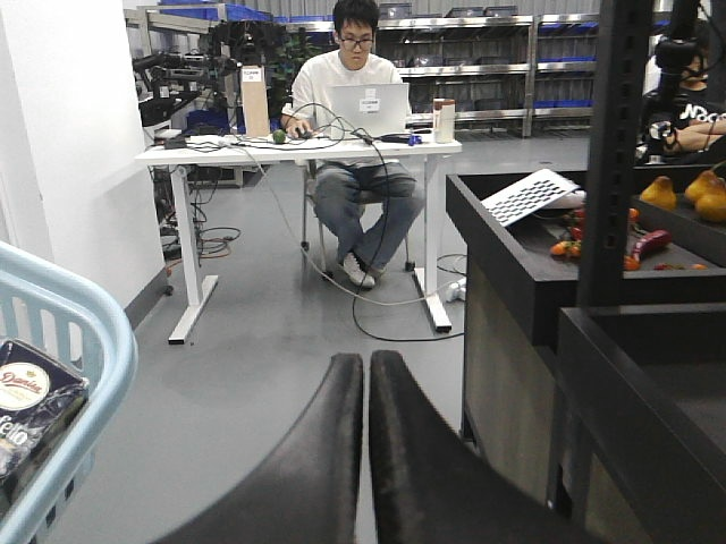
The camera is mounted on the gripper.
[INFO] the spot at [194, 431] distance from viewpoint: 173 centimeters
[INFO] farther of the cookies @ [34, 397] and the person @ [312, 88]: the person
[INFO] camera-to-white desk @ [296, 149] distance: 217 centimeters
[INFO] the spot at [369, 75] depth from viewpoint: 262 centimeters
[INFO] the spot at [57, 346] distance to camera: 34 centimeters
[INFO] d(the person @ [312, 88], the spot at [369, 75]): 28 centimeters
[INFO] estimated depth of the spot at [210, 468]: 156 centimeters
